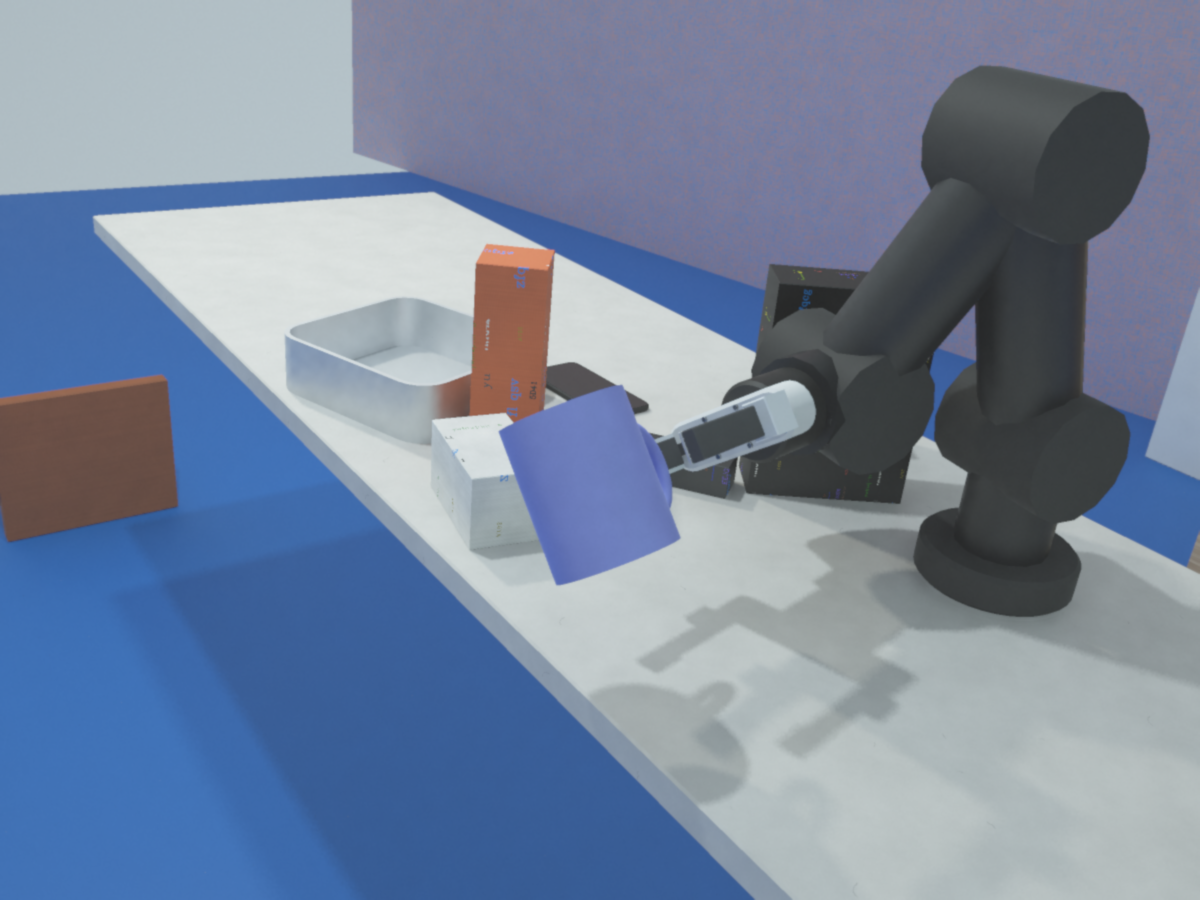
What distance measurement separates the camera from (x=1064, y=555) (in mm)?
1020

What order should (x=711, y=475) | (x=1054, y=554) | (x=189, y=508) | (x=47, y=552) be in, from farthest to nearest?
(x=189, y=508) > (x=47, y=552) > (x=711, y=475) > (x=1054, y=554)

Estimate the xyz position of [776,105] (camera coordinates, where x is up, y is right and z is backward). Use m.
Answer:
(1.280, 0.656, -4.245)

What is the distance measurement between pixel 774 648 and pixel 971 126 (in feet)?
1.387

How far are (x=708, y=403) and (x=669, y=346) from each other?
18.9cm

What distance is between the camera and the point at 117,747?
187.7 cm

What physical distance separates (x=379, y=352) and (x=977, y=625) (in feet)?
2.577

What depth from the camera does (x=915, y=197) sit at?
395.5 centimetres

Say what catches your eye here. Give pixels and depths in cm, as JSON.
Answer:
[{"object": "box", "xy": [511, 330], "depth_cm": 111.7}]

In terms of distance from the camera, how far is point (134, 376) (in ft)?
10.610

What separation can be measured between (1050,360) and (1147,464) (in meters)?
2.671

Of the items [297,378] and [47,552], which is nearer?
[297,378]

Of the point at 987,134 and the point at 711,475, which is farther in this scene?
the point at 711,475

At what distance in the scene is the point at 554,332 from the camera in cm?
153.7

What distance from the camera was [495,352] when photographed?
44.38 inches

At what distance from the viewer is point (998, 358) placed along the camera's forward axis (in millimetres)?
914

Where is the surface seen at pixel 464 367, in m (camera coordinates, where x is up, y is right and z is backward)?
(0.100, -0.165, -1.388)

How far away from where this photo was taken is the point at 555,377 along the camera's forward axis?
1370 mm
